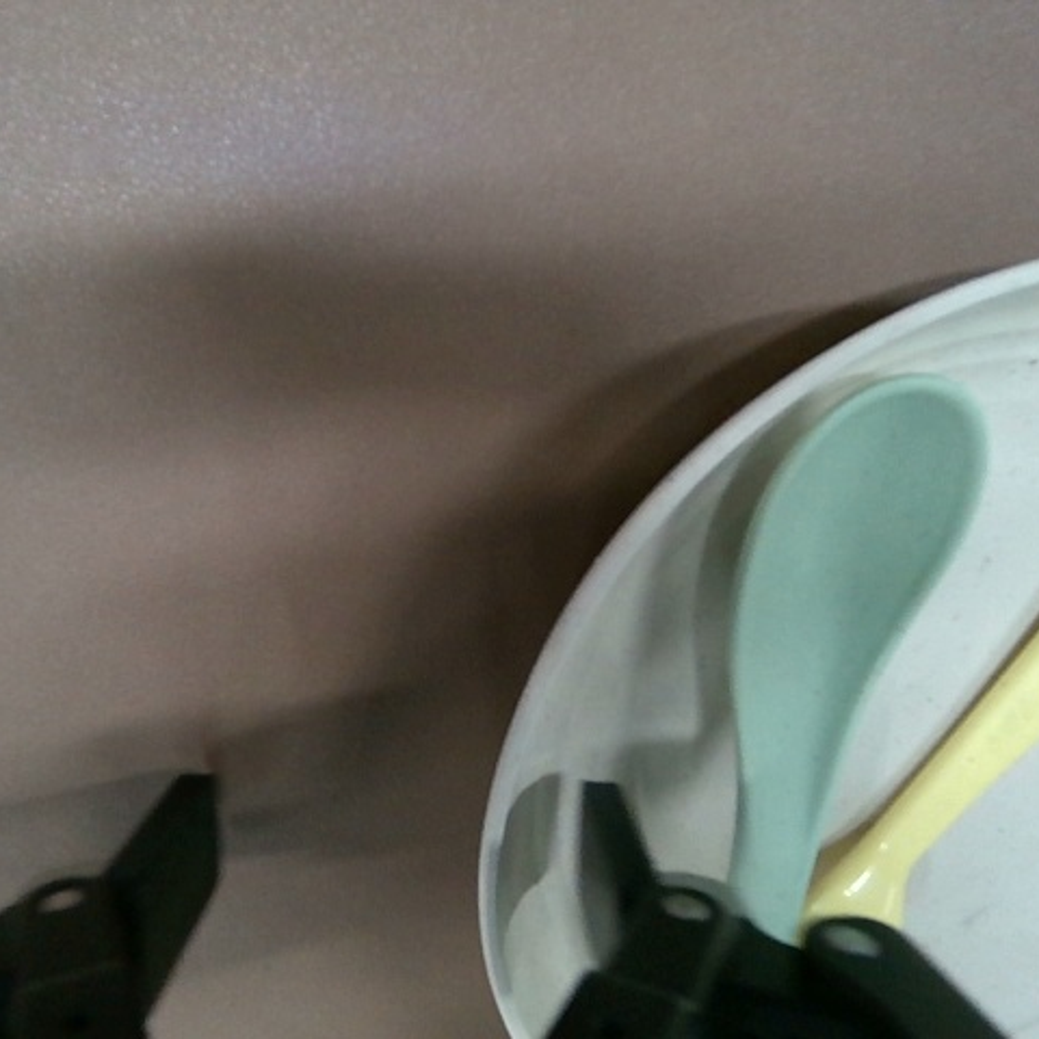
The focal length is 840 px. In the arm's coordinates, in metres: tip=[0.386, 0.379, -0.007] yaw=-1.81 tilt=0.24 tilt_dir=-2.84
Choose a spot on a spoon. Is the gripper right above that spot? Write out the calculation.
Spoon: pixel (864, 509)
Where the gripper would land: (397, 841)
Error right in the picture ≈ 0.080 m
Error up in the picture ≈ 0.069 m
Picture right, in the arm's axes = (cos(yaw), sin(yaw)) = (cos(-1.81), sin(-1.81)) = (-0.237, -0.972)
Picture up, in the arm's axes = (-sin(yaw), cos(yaw)) = (0.972, -0.237)
Move = error right × picture right + error up × picture up = 0.080 × (-0.237, -0.972) + 0.069 × (0.972, -0.237) = (0.048, -0.094) m
Goal = tip + move = (0.386, 0.379) + (0.048, -0.094) = (0.434, 0.285) m
Distance to move = √(0.048² + (-0.094)²) = 0.106 m
Lined up (within 0.02 m)? 0.106 ≥ 0.02, so no
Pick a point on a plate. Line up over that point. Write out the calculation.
Plate: pixel (1022, 899)
Where the gripper would land: (397, 841)
Error right in the picture ≈ 0.144 m
Error up in the picture ≈ -0.032 m
Picture right, in the arm's axes = (cos(yaw), sin(yaw)) = (cos(-1.81), sin(-1.81)) = (-0.237, -0.972)
Picture up, in the arm's axes = (-sin(yaw), cos(yaw)) = (0.972, -0.237)
Move = error right × picture right + error up × picture up = 0.144 × (-0.237, -0.972) + (-0.032) × (0.972, -0.237) = (-0.065, -0.132) m
Goal = tip + move = (0.386, 0.379) + (-0.065, -0.132) = (0.321, 0.247) m
Distance to move = √((-0.065)² + (-0.132)²) = 0.147 m
Already lined up (within 0.02 m)? 0.147 ≥ 0.02, so no
